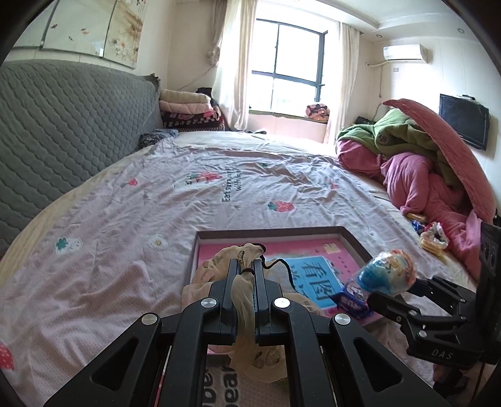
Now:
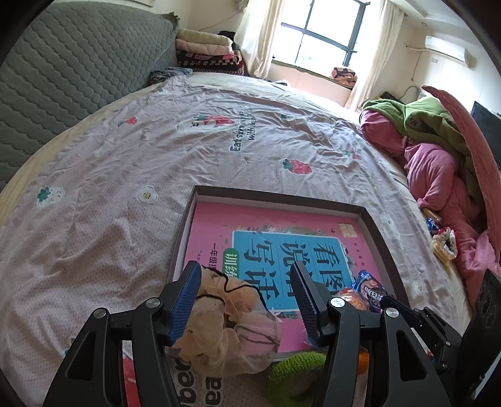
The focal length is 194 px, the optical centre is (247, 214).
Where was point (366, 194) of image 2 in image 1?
[346, 216]
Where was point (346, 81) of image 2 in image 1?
[320, 116]
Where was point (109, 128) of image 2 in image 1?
[113, 188]
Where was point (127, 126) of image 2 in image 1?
[129, 187]
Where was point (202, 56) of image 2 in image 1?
[185, 116]
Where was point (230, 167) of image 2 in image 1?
[224, 215]
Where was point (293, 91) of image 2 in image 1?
[272, 138]
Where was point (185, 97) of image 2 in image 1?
[176, 158]
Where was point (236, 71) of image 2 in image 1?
[217, 127]
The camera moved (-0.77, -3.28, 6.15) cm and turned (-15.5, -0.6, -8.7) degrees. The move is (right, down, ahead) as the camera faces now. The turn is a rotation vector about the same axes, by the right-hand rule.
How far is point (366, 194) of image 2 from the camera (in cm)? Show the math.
Match in image 1: (346, 216)
Lens distortion: too large to triangulate
Estimated depth ≈ 40.8 cm
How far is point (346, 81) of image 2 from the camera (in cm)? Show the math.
Match in image 1: (320, 116)
Lens distortion: too large to triangulate
Estimated depth ≈ 207.1 cm
